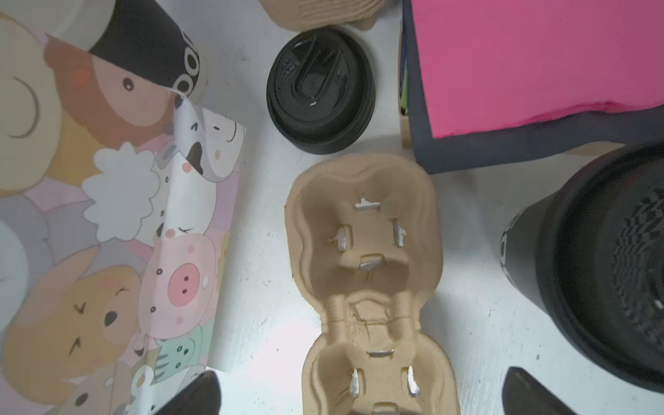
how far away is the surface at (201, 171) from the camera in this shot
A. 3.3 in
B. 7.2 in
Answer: B.
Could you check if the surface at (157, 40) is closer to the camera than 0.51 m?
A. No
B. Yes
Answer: B.
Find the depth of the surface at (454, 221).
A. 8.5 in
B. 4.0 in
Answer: A.
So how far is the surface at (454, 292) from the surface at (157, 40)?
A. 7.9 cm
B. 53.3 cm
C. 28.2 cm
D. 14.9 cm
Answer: C.
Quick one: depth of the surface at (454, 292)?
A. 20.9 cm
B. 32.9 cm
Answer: A.
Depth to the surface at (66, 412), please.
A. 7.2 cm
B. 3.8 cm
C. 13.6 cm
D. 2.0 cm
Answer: C.
